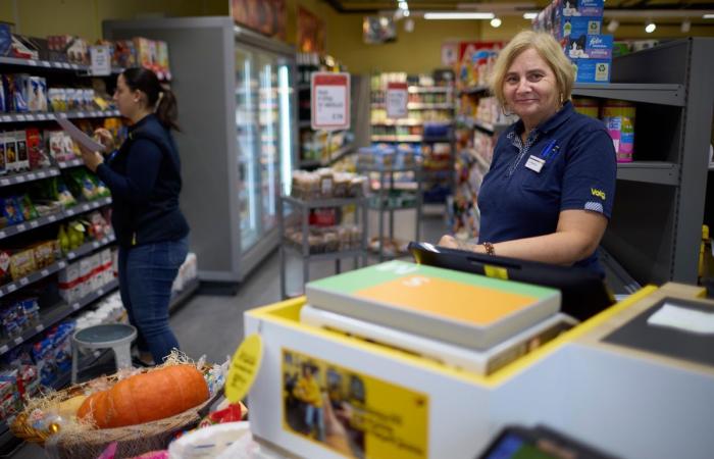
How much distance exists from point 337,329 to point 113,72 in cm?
446

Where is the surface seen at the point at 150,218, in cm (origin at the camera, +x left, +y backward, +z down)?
(109, -339, -6)

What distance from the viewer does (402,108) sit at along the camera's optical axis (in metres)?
8.62

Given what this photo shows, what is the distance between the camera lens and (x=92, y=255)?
465 centimetres

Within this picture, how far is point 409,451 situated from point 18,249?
3.54 m

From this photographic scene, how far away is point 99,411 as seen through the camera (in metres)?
1.93

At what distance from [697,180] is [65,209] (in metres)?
3.64

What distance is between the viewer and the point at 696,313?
118cm

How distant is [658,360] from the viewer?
0.96 meters

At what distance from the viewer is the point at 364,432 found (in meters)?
1.03

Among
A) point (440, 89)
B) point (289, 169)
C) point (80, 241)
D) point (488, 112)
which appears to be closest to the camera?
point (80, 241)

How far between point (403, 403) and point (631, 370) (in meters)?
0.35

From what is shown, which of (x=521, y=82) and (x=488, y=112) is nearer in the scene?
(x=521, y=82)

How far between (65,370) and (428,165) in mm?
9201

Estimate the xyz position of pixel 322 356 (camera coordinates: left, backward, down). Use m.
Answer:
(0.06, -1.06, 0.21)

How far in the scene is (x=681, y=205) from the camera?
2.70 m

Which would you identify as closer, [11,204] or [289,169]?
[11,204]

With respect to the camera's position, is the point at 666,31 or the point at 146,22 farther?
the point at 666,31

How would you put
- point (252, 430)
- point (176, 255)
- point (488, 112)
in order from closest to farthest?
point (252, 430) → point (176, 255) → point (488, 112)

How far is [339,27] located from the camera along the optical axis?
1688 centimetres

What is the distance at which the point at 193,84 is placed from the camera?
5.90 metres

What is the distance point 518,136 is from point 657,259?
1.18 metres

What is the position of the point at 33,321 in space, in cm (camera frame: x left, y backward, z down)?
(194, -385, 55)
